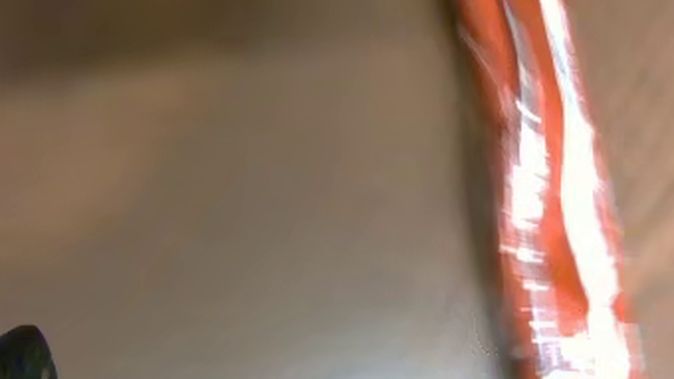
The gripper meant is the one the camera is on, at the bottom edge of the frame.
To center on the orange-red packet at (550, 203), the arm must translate right.
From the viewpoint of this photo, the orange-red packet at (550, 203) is 21.6 centimeters away.
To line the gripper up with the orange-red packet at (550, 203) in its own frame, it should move 6.2 centimeters right and 3.9 centimeters down.
